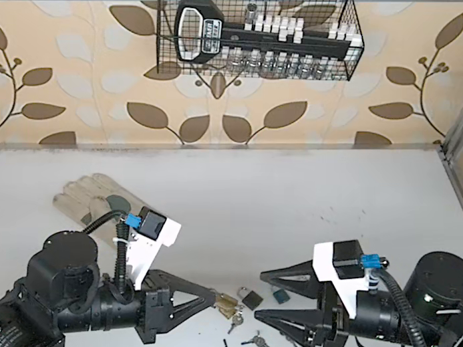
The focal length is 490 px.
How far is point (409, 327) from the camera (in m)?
0.41
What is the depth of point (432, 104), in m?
1.17
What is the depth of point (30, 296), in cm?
51.3
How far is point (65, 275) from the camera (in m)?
0.49
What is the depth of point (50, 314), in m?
0.50
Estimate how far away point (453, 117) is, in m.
1.20
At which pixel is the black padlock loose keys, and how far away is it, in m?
(259, 340), 0.907 m
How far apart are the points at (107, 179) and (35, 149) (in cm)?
21.8
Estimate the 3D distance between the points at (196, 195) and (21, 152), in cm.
45.9
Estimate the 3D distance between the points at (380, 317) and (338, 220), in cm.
56.5
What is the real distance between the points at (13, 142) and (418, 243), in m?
1.00
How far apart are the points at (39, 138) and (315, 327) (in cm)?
94.4
